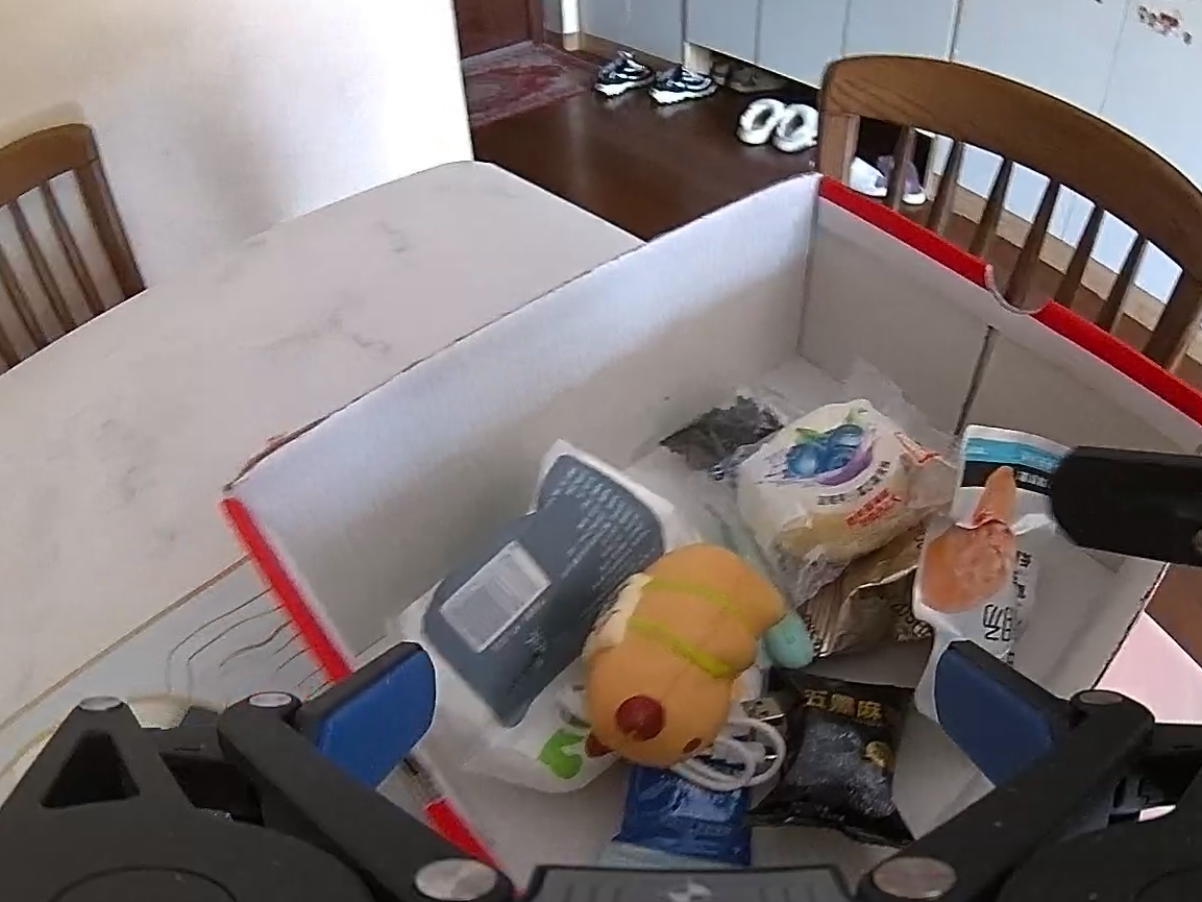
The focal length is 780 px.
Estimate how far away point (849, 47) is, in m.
1.912
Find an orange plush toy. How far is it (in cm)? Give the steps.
Location: (680, 632)
Edges: (606, 614), (733, 685)
Size in the image = sqrt((733 - 606)**2 + (685 - 614)**2) = 145 px
True size ~ 4.3 cm
Depth = focal length * true size / size in the image = 780 * 4.3 / 145 = 23.1 cm
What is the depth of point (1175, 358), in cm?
61.9
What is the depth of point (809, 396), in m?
0.388
